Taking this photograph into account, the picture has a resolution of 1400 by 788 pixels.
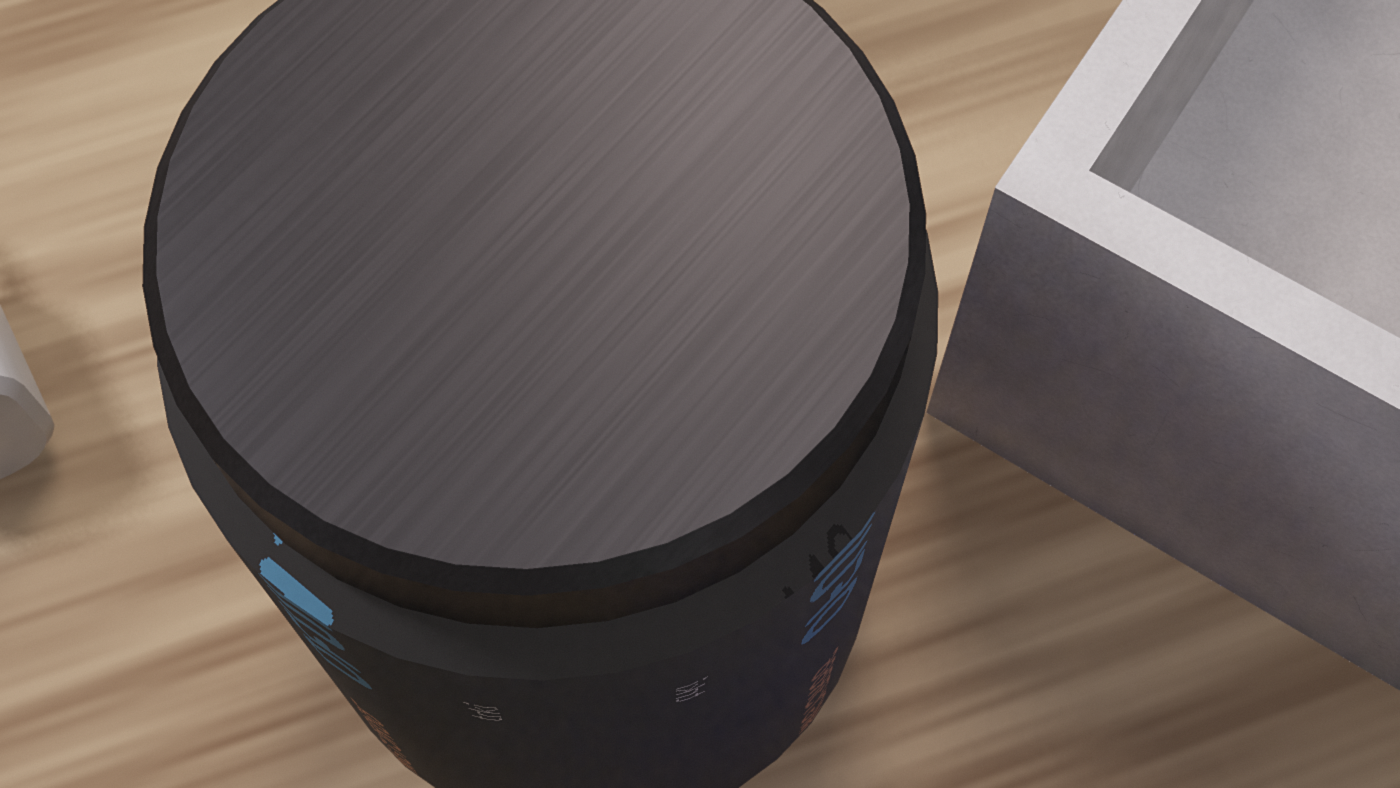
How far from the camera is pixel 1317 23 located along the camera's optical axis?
32.6 centimetres

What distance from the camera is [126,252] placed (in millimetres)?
310

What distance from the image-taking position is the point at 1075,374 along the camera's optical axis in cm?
25.7

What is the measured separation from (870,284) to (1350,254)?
0.534 feet

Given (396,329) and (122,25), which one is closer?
(396,329)

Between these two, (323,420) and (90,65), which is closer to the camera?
(323,420)

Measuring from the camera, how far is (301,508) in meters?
0.167

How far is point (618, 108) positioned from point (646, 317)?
25 millimetres

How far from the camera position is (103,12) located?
330 millimetres

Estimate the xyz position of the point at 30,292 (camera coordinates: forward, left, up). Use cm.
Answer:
(30.6, 11.8, 1.8)

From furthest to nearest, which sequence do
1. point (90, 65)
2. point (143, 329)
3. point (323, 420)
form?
point (90, 65)
point (143, 329)
point (323, 420)

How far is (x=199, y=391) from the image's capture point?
172 mm

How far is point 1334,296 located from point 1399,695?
0.229 ft

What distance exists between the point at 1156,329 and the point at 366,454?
115mm

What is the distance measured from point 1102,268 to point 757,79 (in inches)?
2.59

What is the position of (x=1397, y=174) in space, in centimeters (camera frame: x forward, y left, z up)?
(31.3, -12.5, 3.9)

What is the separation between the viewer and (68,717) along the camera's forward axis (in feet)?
0.905

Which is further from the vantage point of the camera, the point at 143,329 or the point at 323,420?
the point at 143,329

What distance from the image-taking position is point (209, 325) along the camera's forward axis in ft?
0.573

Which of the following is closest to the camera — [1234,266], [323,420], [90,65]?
[323,420]

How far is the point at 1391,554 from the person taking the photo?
245 mm

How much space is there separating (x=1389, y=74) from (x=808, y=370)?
0.197 metres

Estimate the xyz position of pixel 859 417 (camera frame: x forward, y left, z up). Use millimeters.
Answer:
(172, -16, -2)
